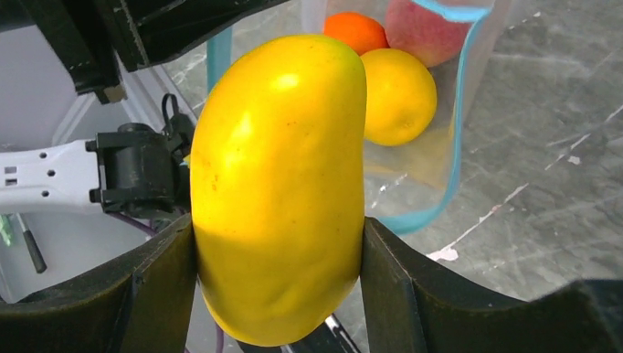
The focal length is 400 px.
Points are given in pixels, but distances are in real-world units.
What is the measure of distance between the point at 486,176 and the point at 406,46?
0.132 metres

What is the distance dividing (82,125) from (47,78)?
85 millimetres

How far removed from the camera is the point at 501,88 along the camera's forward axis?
0.349 metres

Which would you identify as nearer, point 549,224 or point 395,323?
point 395,323

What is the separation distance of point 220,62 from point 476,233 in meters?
0.263

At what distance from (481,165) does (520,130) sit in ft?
0.137

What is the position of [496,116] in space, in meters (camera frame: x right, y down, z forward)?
(0.161, -0.052, 0.350)

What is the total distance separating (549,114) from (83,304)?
36.2cm

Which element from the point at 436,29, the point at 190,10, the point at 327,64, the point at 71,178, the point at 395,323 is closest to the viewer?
the point at 395,323

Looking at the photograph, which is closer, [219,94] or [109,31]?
[219,94]

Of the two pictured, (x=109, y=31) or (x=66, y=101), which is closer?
(x=109, y=31)

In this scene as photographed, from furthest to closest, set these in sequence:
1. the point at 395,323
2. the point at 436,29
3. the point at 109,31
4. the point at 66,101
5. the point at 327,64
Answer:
the point at 66,101, the point at 436,29, the point at 109,31, the point at 327,64, the point at 395,323

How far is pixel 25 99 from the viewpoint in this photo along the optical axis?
577mm

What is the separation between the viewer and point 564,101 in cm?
32.7

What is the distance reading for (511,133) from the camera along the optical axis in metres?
0.343

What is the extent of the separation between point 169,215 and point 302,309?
33.2cm

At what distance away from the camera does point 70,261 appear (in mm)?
605

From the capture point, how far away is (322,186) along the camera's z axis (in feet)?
0.381

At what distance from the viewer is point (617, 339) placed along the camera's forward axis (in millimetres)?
33

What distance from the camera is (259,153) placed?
0.108 metres

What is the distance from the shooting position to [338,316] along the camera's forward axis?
1.312 ft

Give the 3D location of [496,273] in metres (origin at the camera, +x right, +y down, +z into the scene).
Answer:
(0.156, 0.082, 0.339)

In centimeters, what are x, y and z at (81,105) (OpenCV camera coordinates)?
(-37.3, -11.5, 62.6)
